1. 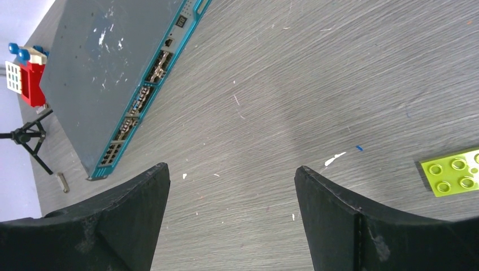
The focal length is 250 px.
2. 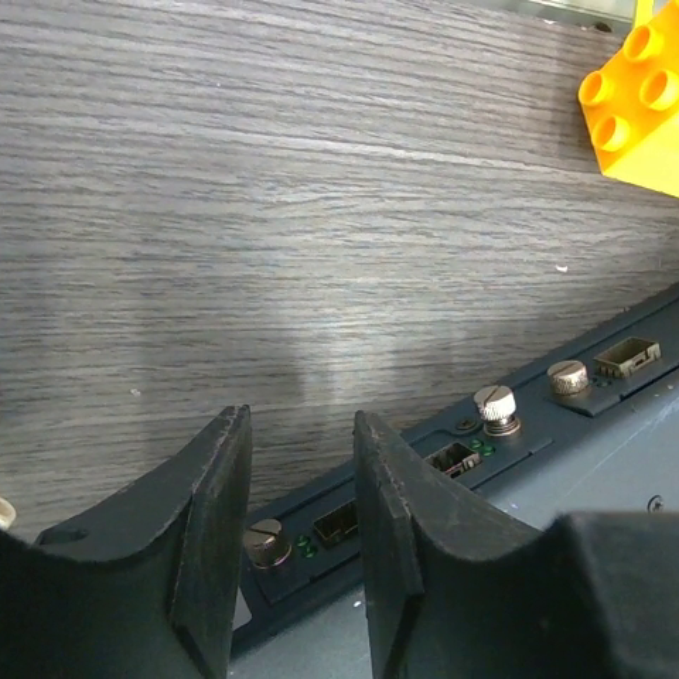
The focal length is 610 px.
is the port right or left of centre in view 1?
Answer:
left
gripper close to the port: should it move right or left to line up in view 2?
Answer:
right
